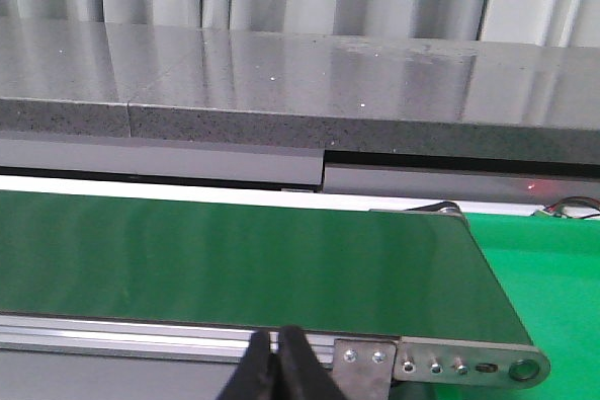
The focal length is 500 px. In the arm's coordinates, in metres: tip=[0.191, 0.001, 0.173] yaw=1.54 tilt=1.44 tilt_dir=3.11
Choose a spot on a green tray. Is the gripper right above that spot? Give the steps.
Green tray: at (539, 305)
Spot straight below the gripper: below the picture
Error right in the picture ~ 0.212 m
Error up in the picture ~ 0.250 m
Picture right, in the arm's axes = (cos(yaw), sin(yaw)) = (cos(1.54), sin(1.54)) = (0.031, 1.000)
Picture up, in the arm's axes = (-sin(yaw), cos(yaw)) = (-1.000, 0.031)
Move = error right * picture right + error up * picture up = 0.212 * (0.031, 1.000) + 0.250 * (-1.000, 0.031) = (-0.243, 0.220) m
Goal = tip + move = (0.191, 0.001) + (-0.243, 0.220) = (-0.052, 0.221) m
Length of the move = sqrt((-0.243)**2 + 0.220**2) = 0.328 m
Lined up (within 0.02 m)? 0.328 >= 0.02, so no
